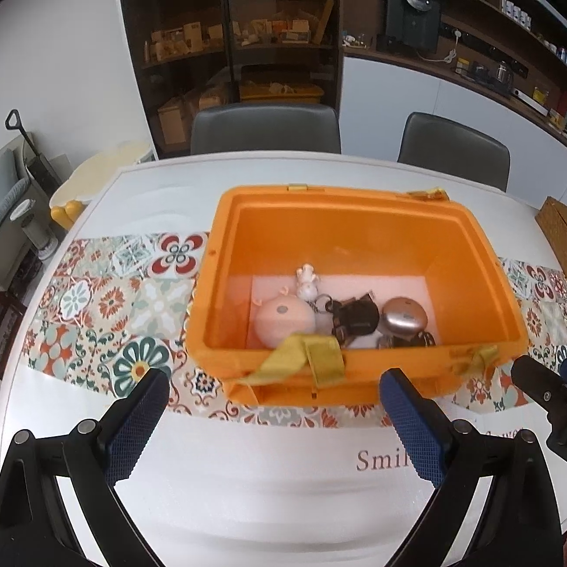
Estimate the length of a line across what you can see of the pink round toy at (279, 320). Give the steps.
Physical size: about 6.9 cm
Edges: (255, 330), (311, 308)
Apparent size = sqrt((311 - 255)^2 + (330 - 308)^2) = 60 px
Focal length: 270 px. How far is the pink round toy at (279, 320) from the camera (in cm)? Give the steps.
Depth = focal length * physical size / apparent size = 270 * 6.9 / 60 = 31.1 cm
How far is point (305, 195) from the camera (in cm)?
26.3
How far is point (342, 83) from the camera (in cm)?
72.7
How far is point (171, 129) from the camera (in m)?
1.046
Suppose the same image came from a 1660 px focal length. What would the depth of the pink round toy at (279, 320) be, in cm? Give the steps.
Depth = focal length * physical size / apparent size = 1660 * 6.9 / 60 = 190.9 cm
